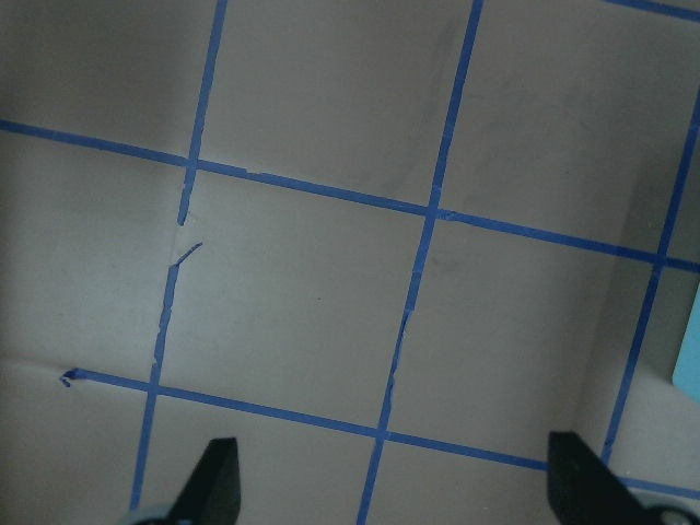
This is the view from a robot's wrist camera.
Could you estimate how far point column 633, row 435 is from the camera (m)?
0.54 meters.
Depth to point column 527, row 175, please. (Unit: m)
0.51 meters.
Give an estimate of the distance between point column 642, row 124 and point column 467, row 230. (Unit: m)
0.20 meters.
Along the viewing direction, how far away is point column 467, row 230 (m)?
0.51 meters.
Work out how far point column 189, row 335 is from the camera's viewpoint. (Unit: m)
0.53 meters.
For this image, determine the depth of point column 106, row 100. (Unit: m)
0.50 meters.
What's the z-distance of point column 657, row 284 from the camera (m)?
0.52 meters.
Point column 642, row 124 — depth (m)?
0.50 meters.
